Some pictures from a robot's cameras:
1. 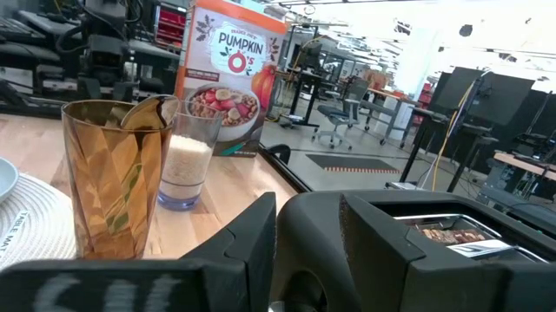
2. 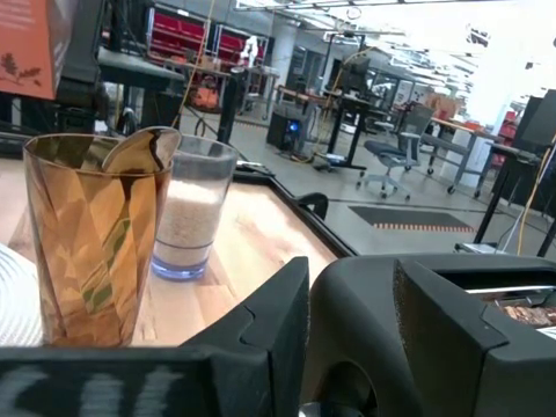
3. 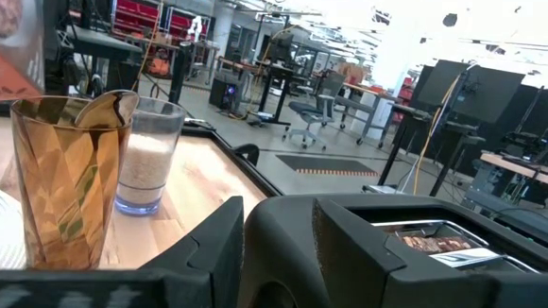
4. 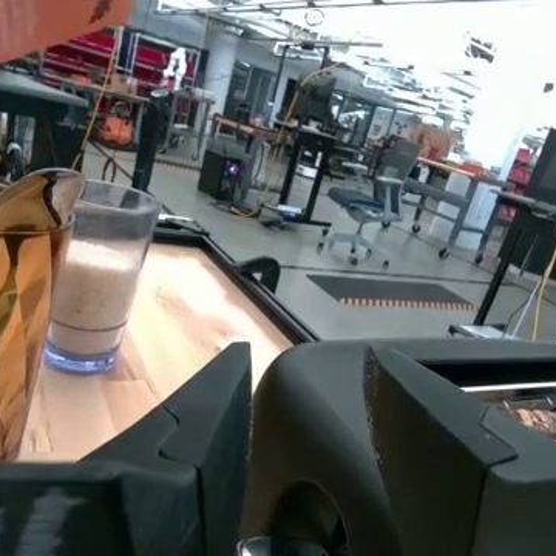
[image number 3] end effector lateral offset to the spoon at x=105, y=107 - 5 inches left
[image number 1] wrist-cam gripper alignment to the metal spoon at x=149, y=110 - 5 inches left, 0 inches up
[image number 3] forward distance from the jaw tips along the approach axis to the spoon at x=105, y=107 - 6 inches
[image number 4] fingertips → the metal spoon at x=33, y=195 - 8 inches
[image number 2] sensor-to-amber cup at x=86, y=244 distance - 9 inches
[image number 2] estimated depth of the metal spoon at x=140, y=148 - 10 inches
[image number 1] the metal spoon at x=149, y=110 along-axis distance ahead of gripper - 6 inches
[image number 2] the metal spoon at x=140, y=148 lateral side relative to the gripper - left
